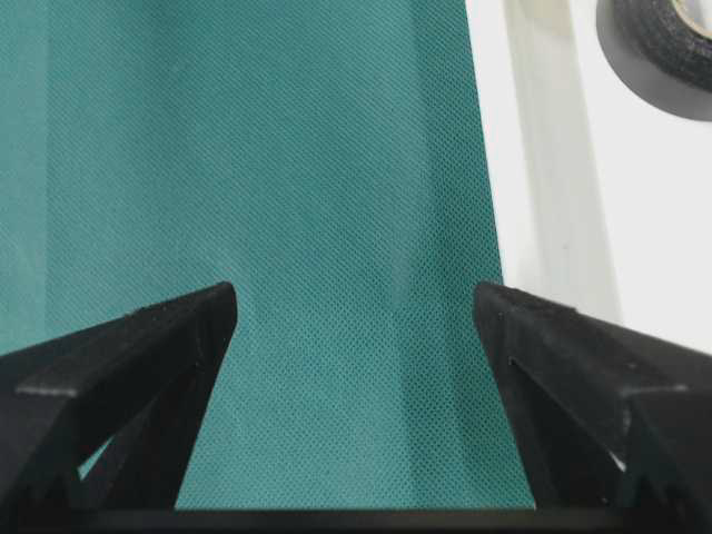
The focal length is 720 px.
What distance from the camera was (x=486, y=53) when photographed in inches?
7.67

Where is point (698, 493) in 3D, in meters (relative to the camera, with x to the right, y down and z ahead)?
(0.037, 0.023, 0.077)

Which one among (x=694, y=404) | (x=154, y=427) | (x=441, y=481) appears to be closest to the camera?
(x=694, y=404)

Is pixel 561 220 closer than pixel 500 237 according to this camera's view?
No

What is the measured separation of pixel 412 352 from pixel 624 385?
13.3 centimetres

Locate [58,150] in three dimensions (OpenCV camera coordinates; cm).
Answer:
(-9.7, -4.2, 24.0)

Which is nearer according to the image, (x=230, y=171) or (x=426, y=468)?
(x=426, y=468)

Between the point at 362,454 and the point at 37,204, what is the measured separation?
133mm

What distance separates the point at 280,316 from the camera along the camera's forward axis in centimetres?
22.6

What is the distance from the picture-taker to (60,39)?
0.246 metres

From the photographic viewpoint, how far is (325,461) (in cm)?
21.8

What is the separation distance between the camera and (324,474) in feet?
0.712

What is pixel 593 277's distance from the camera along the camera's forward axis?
8.78 inches

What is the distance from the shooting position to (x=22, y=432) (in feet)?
0.263

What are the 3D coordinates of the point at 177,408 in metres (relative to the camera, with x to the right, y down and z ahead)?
(-0.031, 0.023, 0.129)

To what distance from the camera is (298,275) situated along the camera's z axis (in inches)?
8.98

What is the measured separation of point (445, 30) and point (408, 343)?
0.104 metres

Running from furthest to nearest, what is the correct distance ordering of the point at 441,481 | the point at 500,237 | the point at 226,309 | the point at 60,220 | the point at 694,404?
the point at 60,220
the point at 441,481
the point at 500,237
the point at 226,309
the point at 694,404

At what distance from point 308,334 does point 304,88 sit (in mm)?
81

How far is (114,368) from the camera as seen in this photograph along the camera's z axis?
9.7cm

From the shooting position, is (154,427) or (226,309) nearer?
(154,427)

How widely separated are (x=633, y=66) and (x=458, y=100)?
54 mm
